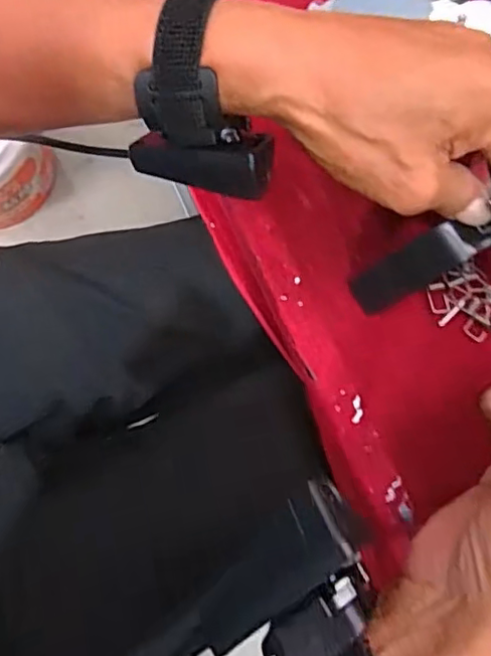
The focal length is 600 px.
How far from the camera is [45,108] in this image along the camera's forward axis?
0.248 metres

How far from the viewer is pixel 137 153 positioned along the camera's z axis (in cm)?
29.0

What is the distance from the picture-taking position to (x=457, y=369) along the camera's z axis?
1.116ft

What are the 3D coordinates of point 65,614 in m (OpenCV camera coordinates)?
(-0.114, 0.170, 0.423)

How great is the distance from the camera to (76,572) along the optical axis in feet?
1.411

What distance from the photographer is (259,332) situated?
0.413 meters

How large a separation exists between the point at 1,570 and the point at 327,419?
0.241 metres

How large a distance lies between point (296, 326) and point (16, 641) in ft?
0.861

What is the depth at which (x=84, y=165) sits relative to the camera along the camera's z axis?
108.5 cm

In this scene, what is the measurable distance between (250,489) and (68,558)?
0.409 feet

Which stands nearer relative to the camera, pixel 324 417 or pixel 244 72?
pixel 244 72

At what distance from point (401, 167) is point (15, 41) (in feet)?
0.548

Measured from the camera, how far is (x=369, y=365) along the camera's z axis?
33.8 cm

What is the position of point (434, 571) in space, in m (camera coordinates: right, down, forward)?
(0.069, 0.086, 0.258)

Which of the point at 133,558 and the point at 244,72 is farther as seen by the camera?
the point at 133,558

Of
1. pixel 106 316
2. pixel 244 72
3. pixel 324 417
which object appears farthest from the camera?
pixel 106 316

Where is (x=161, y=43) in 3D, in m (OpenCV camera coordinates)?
(-0.034, -0.115, 0.224)

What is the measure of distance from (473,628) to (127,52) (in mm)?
238

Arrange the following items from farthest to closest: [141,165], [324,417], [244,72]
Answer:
[324,417], [141,165], [244,72]

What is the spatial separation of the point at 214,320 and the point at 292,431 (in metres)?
0.090

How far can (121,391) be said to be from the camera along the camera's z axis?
0.416 m

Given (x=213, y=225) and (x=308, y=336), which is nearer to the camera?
(x=308, y=336)

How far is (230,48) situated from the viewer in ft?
0.725
